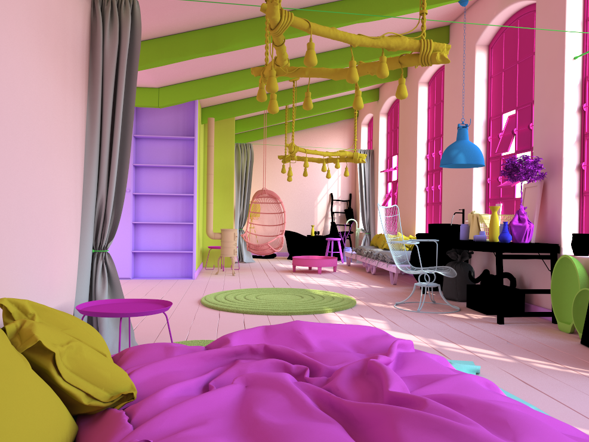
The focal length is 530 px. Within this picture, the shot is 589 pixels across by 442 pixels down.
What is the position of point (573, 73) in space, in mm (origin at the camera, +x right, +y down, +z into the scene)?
(2871, -1515, 5432)

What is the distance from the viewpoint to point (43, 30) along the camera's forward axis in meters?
3.16

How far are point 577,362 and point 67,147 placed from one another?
13.0 ft

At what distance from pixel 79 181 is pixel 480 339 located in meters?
3.55

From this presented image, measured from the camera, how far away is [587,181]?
5361 millimetres

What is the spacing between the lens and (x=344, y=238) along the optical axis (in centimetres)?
1329

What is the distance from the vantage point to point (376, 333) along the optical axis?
2.90 metres

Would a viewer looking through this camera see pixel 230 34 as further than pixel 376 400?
Yes

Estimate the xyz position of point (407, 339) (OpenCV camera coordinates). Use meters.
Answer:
(0.98, 1.03, 4.59)

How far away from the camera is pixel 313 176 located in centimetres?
1443

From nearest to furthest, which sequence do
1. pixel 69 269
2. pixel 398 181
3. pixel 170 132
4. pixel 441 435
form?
pixel 441 435, pixel 69 269, pixel 170 132, pixel 398 181

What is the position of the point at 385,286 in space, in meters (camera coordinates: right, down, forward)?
(1.43, 1.02, 8.27)

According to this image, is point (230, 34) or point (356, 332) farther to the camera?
point (230, 34)

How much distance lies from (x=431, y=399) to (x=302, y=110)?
10.8 meters

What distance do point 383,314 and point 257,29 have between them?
3.48 m

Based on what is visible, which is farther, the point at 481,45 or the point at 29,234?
the point at 481,45

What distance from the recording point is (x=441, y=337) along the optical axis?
4.68m

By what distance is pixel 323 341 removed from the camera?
8.83 feet

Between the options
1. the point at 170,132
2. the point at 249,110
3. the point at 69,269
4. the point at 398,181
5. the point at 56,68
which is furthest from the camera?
the point at 398,181

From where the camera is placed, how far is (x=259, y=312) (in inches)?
222

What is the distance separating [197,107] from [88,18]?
4829mm

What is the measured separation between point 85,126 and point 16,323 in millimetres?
2644

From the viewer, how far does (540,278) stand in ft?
19.0
